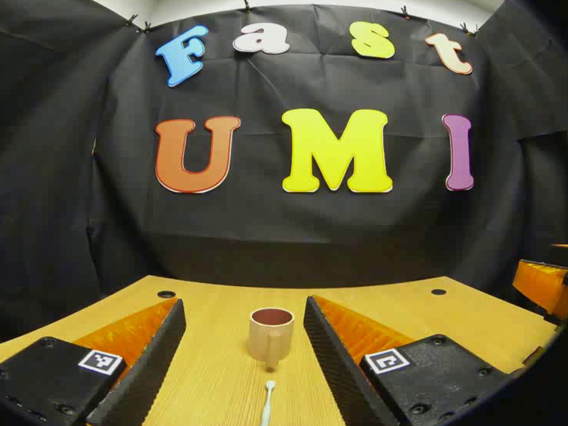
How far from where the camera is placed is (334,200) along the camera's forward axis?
0.691 metres

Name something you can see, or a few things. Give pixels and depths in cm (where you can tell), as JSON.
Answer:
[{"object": "beige cup", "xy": [271, 333], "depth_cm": 31.4}, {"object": "wooden desktop", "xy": [453, 322]}, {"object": "pale toothbrush", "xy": [265, 414]}]

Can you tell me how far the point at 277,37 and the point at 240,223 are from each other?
0.803 m

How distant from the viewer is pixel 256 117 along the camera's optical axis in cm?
72.0

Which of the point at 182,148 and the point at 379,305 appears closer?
the point at 379,305

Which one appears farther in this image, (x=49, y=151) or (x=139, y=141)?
(x=139, y=141)

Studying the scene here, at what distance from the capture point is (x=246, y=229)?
692mm

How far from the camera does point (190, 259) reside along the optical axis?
699 mm

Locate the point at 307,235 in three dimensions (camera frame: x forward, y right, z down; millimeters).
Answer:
(688, 68, 71)

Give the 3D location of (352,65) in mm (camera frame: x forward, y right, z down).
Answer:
(709, 268, -583)

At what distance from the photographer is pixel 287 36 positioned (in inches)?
28.71

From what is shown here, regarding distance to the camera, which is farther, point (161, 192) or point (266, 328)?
point (161, 192)

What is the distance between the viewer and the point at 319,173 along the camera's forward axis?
0.700 metres

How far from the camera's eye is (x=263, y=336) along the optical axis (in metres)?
0.321

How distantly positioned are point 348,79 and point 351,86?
0.126ft

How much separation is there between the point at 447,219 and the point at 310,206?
476 mm

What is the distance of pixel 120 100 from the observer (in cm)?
64.0

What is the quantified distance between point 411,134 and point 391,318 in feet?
2.005
